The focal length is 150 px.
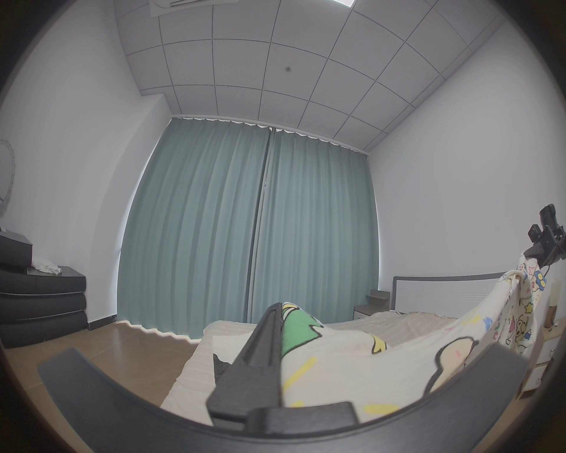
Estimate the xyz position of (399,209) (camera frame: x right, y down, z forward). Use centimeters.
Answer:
(153.1, -22.6, 169.4)

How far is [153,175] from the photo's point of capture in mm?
1541

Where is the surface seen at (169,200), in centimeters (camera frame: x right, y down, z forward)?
(-132.3, -30.2, 153.0)

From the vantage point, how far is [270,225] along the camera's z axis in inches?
67.60

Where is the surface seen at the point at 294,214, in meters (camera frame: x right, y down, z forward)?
(0.144, -0.145, 1.803)

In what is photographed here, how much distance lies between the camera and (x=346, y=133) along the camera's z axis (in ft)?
6.750

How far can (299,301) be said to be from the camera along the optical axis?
1.574m

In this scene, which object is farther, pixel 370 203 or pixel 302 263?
pixel 370 203

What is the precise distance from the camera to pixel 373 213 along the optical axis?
2.112m

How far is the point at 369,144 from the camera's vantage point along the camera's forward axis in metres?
2.193

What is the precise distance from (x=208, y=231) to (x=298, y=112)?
1.943 meters

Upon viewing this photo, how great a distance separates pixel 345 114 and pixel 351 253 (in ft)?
6.224

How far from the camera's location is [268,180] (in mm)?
1830

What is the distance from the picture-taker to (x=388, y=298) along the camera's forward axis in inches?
62.36

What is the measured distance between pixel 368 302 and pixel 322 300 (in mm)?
794

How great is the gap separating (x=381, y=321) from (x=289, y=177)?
1951 millimetres

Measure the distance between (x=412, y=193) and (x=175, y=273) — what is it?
9.408ft

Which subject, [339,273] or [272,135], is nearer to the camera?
[339,273]

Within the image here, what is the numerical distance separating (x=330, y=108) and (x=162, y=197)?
7.893 ft

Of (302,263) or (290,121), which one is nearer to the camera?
(302,263)

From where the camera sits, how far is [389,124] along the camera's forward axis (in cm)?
169.3
